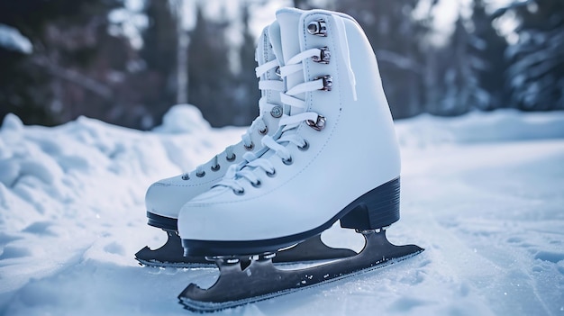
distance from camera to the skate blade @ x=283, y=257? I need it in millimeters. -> Around 632 millimeters.
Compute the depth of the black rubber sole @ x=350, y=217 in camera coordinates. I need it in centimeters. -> Maybe 62.4 centimeters.
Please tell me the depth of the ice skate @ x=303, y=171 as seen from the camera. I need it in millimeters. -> The camera is 555 millimeters from the ice skate @ x=303, y=171.
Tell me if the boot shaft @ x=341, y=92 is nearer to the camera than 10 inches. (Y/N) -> N
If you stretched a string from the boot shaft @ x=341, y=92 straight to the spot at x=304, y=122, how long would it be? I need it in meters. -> They're about 0.054 meters apart.
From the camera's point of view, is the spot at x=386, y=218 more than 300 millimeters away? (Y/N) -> Y
